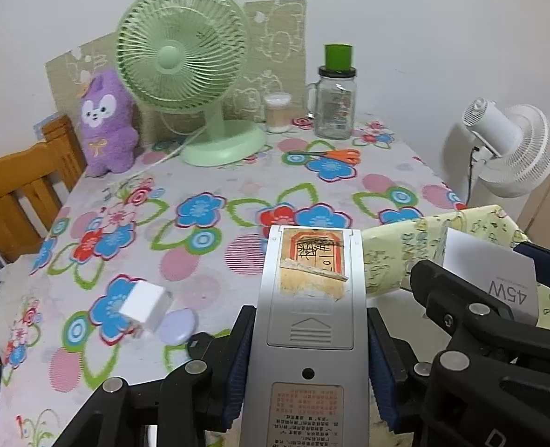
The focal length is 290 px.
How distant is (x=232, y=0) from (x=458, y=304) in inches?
16.01

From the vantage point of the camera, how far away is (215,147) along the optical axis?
0.500m

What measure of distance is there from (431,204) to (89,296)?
0.489m

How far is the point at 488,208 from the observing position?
218 millimetres

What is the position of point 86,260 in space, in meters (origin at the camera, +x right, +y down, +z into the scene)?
(-0.276, 0.048, 0.349)

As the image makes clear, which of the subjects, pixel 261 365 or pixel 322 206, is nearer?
pixel 261 365

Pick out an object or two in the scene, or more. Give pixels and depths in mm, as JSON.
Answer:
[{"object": "purple plush toy", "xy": [107, 124], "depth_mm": 472}, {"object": "white floor fan", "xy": [514, 152], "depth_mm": 521}, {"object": "small white cube charger", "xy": [144, 305], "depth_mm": 262}, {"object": "small cup", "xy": [277, 113], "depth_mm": 550}, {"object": "bin", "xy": [397, 249], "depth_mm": 218}, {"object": "grey remote control", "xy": [310, 333], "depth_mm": 98}]

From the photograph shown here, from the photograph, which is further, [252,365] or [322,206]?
[322,206]

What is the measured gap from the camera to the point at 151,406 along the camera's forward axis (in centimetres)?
6.4

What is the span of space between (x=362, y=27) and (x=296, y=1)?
156mm

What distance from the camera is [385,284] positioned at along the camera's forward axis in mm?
244

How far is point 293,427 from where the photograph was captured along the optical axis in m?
0.076

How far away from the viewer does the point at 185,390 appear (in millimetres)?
66

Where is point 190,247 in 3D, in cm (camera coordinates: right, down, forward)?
(-10.7, 2.9, 35.0)

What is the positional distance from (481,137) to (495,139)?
0.132 feet

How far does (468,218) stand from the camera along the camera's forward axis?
0.711 feet

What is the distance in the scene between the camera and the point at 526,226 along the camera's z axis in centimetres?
94.0
